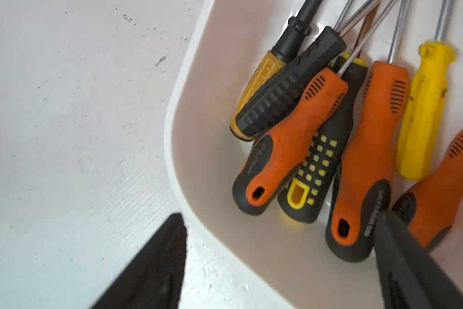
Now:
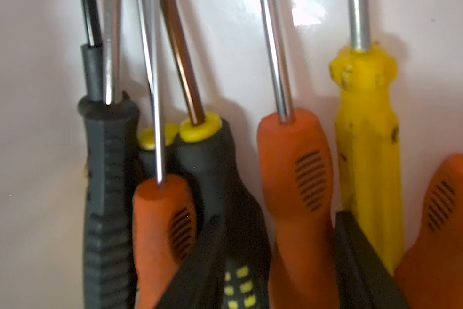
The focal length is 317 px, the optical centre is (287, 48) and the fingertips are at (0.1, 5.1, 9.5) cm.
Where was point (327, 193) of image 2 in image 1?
[402, 107]
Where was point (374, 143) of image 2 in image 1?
[433, 90]
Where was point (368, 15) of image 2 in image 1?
[446, 29]
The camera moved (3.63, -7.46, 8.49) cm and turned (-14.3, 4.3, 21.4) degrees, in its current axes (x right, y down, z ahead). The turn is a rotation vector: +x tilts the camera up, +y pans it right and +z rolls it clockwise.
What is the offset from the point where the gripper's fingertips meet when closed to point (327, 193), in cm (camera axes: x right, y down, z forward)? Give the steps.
Match in image 1: (402, 107)
Lens distortion: small
With the camera's turn undone = (402, 107) rotated by (14.3, -4.3, -21.4) degrees = (375, -12)
Disparity in y = -12 − 193 = -205 px
Pixels from centre = -12 − 48 = -60 px
Depth = (focal length × move down − pixels from centre × move ahead) / disparity = (317 × (-7.46) − (-60) × 8.49) / (-205) = (-2364.82 − (-509.4)) / (-205) = -1855.42 / (-205) = 9.1 cm
Right of the camera ≈ 1.1 cm
Down from the camera ≈ 3.8 cm
From the fingertips = (right, down, depth) − fingertips = (1.1, 3.8, 9.1) − (0.1, 5.1, 9.5) = (1.0, -1.3, -0.4) cm
Would the fingertips close on that exact spot? maybe
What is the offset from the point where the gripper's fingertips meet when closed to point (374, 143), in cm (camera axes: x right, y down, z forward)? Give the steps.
Match in image 1: (433, 90)
Lens distortion: small
With the camera's turn undone = (433, 90) rotated by (14.3, -4.3, -21.4) degrees = (398, -39)
Disparity in y = -39 − 143 = -182 px
Pixels from centre = -39 − 48 = -87 px
Depth = (focal length × move down − pixels from centre × move ahead) / disparity = (317 × (-7.46) − (-87) × 8.49) / (-182) = (-2364.82 − (-738.63)) / (-182) = -1626.19 / (-182) = 8.9 cm
Right of the camera ≈ 2.5 cm
Down from the camera ≈ 2.5 cm
From the fingertips = (right, down, depth) − fingertips = (2.5, 2.5, 8.9) − (0.1, 5.1, 9.5) = (2.4, -2.6, -0.6) cm
Would the fingertips close on that exact spot? no
